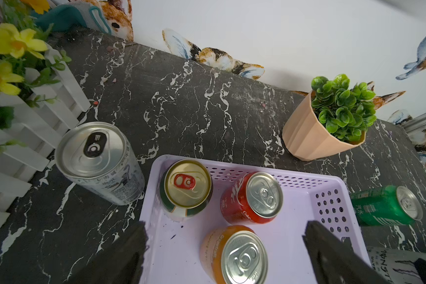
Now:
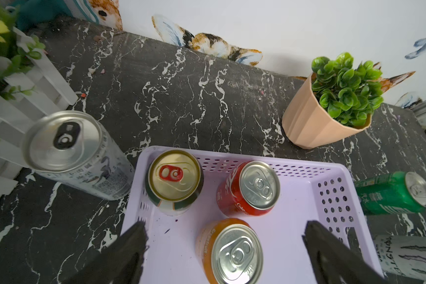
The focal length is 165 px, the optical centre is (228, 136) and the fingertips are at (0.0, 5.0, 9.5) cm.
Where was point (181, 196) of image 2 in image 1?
[194, 203]
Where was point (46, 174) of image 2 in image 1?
[77, 180]
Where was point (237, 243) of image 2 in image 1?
[244, 249]
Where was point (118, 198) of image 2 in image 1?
[127, 204]
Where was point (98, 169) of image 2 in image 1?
[120, 176]
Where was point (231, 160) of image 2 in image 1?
[236, 170]
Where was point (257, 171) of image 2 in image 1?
[261, 182]
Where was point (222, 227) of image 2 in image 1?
[230, 233]
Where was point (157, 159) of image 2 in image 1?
[172, 168]
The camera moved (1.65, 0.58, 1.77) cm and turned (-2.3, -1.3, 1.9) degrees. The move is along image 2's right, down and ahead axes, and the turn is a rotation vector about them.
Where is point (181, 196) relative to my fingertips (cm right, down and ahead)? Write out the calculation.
Match in image 1: (194, 203)
Lens distortion: small
Without the rotation = (194, 203) rotated by (2.3, 1.3, -1.9) degrees = (200, 196)
Parallax in x = 200 − 181 = 19 px
Pixels from centre = 200 − 228 = -28 px
Depth = (focal length × move right − pixels from centre × move ahead) / parallax = (165 × 1.65 − (-28) × 1.77) / 19 = (272.25 − (-49.56)) / 19 = 321.81 / 19 = 16.9 cm
Right of the camera ≈ -4.8 cm
Down from the camera ≈ 5.7 cm
From the fingertips = (right, down, depth) − fingertips = (-4.8, 5.7, 16.9) − (0.0, 5.0, 9.5) = (-4.8, 0.7, 7.4) cm
Is that point where the fingertips would close? no
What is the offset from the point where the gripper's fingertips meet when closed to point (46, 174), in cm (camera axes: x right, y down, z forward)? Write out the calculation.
Match in image 1: (77, 180)
Lens distortion: small
Without the rotation = (77, 180) rotated by (2.3, 1.3, -1.9) degrees = (87, 177)
Parallax in x = 87 − 46 = 41 px
Pixels from centre = 87 − 228 = -141 px
Depth = (focal length × move right − pixels from centre × move ahead) / parallax = (165 × 1.65 − (-141) × 1.77) / 41 = (272.25 − (-249.57)) / 41 = 521.82 / 41 = 12.7 cm
Right of the camera = (x − centre x) × depth / focal length = (46 − 228) × 12.7 / 165 = -14.0 cm
Down from the camera = (y − centre y) × depth / focal length = (174 − 136) × 12.7 / 165 = 2.9 cm
From the fingertips = (right, down, depth) − fingertips = (-14.0, 2.9, 12.7) − (0.0, 5.0, 9.5) = (-14.0, -2.1, 3.2) cm
Is that point where the fingertips would close? no
